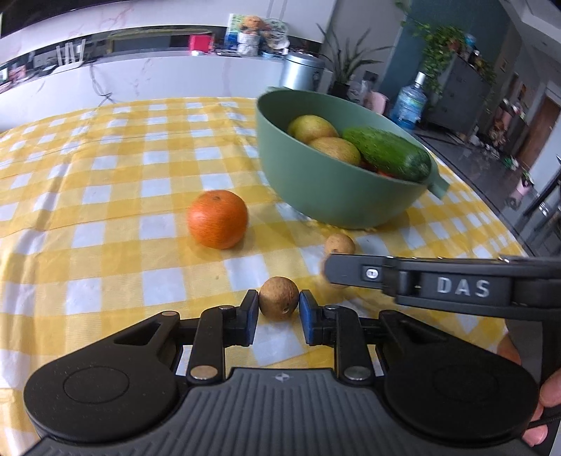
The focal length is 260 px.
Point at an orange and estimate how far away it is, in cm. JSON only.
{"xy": [217, 219], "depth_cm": 17.8}
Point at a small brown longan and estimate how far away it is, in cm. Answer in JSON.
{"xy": [279, 298], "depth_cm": 14.4}
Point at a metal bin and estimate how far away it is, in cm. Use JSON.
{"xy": [302, 70], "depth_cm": 131.8}
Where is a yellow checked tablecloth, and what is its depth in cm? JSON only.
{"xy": [105, 196], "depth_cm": 20.8}
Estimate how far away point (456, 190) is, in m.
0.407
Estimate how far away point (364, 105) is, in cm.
198.3
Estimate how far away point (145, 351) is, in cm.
6.5
